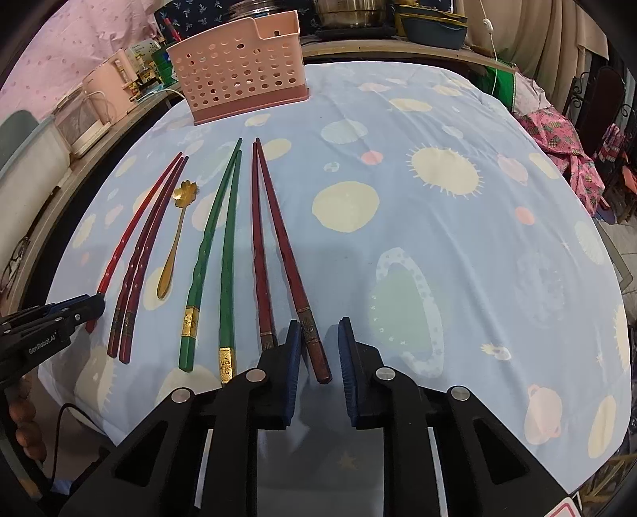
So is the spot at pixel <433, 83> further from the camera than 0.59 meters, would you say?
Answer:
No.
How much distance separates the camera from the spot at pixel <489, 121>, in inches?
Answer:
8.5 inches.
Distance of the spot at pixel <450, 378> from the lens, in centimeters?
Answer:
10.1 centimeters.
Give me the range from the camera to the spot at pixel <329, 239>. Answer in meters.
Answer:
0.153 meters.
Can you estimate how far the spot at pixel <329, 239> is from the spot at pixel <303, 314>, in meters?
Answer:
0.051 meters.
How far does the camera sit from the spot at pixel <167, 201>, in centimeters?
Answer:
20.7 centimeters.
